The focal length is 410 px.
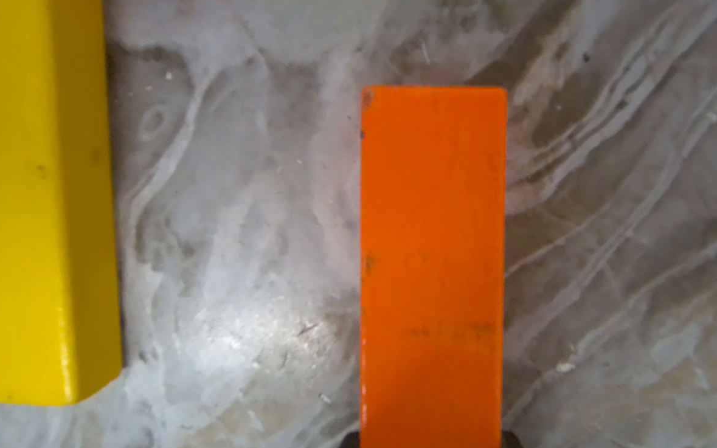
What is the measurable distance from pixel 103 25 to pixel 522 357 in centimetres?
12.0

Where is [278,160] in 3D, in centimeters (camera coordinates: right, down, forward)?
(-1.8, -1.4, 10.1)

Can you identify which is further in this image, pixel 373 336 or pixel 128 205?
pixel 128 205

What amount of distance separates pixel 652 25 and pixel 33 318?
0.146 metres

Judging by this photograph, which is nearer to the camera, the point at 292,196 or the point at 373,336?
the point at 373,336

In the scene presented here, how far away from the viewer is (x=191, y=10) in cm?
9.9

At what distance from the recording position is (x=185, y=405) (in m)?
0.115

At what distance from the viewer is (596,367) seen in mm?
94

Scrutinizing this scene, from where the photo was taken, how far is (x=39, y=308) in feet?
0.325

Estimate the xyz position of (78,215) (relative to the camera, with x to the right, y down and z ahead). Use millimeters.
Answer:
(-58, -2, 99)

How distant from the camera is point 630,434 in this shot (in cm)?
9.5

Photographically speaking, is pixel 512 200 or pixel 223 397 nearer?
pixel 512 200

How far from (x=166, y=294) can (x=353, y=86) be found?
0.066 meters

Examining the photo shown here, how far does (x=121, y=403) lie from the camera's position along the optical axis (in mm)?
118

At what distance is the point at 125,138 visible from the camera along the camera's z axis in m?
0.106

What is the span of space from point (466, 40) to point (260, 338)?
8.3 cm

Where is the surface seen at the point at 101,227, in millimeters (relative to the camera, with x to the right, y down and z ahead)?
(-56, 1, 105)

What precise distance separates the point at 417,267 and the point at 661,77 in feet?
0.225

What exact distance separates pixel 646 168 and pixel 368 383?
0.077 m

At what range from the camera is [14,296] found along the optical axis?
100mm

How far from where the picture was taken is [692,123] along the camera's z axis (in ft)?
0.268
